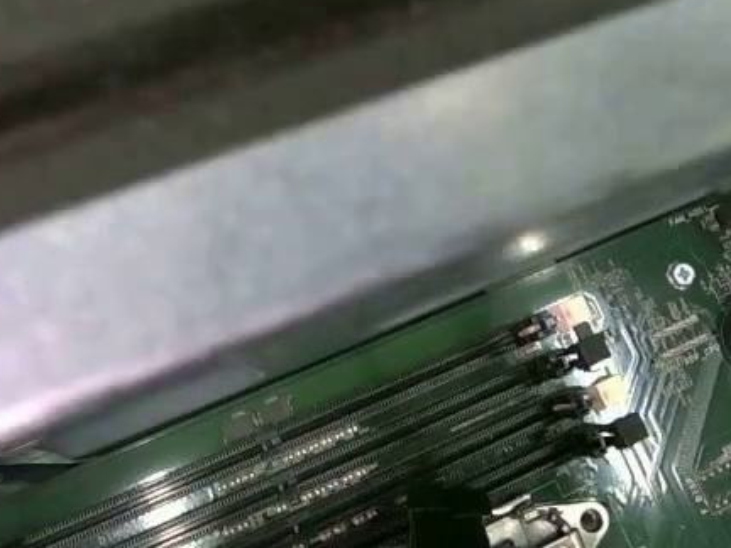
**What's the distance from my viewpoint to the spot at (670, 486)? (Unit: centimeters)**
17.1 centimeters.

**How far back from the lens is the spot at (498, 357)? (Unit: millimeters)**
173 millimeters.

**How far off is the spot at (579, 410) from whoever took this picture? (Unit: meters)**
0.163 meters.

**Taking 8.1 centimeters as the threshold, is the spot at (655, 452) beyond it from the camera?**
Yep.

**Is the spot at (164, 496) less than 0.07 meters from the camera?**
Nope.

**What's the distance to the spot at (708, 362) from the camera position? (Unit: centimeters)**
17.8 centimeters.

